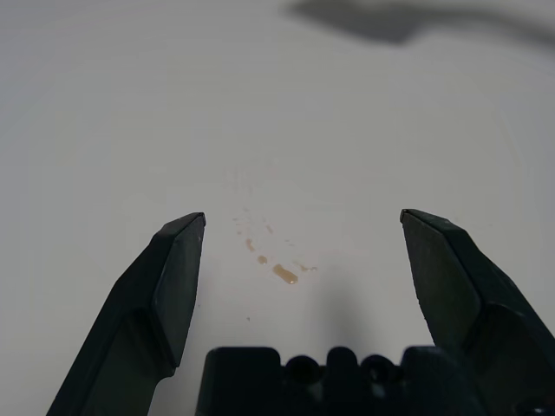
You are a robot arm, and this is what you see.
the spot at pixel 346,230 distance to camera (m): 0.21
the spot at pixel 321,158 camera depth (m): 0.26
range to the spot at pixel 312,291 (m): 0.18
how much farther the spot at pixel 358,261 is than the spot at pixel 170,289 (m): 0.11
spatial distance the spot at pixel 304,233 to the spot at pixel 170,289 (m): 0.13
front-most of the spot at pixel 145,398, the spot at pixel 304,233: spot at pixel 145,398
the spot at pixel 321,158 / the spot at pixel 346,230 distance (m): 0.07
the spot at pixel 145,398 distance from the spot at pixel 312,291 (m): 0.12
